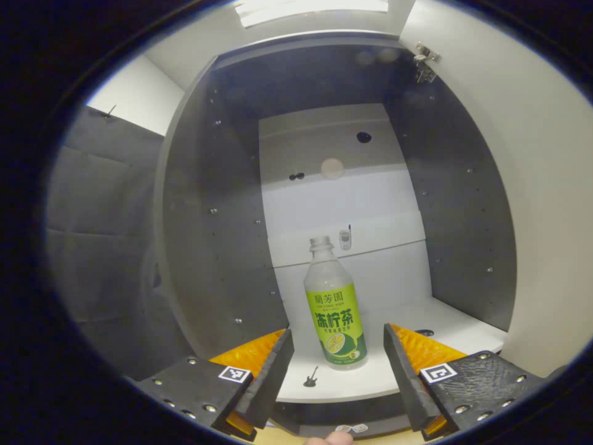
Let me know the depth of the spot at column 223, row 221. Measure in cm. 29cm
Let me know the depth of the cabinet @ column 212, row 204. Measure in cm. 26cm
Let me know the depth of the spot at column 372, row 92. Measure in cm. 40cm
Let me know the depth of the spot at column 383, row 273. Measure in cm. 42cm
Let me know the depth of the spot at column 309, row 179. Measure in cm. 47cm
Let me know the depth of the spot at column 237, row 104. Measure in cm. 37cm
